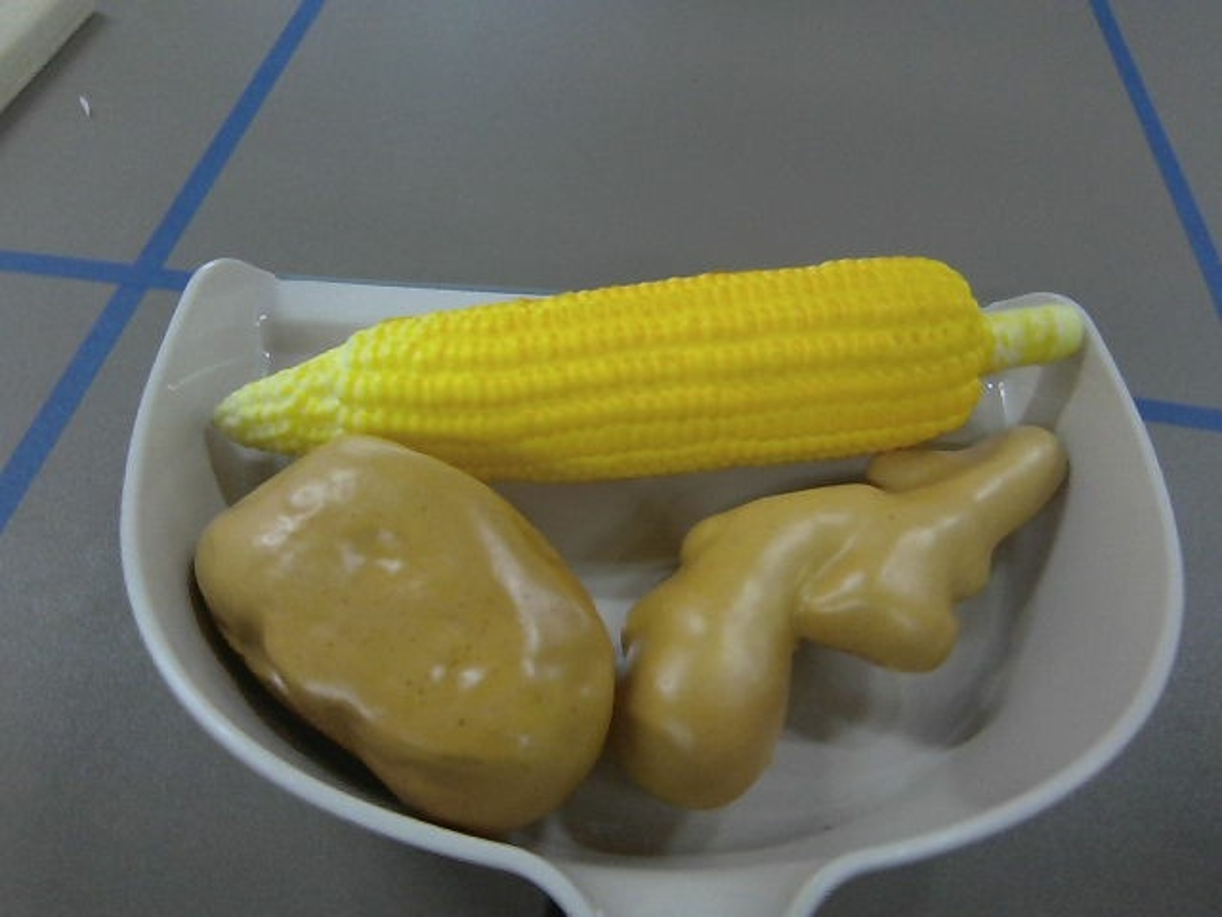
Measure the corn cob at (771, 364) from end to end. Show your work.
Real span ≈ 22.3 cm
Opposite edges: (216, 422), (1079, 333)
Span in the image = √((1079 − 216)² + (422 − 333)²) = 868 px
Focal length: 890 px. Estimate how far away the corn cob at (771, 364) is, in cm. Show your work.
Depth = focal length × real span ÷ span in the image = 890 × 22.3 ÷ 868 = 22.9 cm
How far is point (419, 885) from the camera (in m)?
0.20
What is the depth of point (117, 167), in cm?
34.6
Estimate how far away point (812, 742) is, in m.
0.22
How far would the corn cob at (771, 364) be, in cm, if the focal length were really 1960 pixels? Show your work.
Depth = focal length × real span ÷ span in the image = 1960 × 22.3 ÷ 868 = 50.4 cm
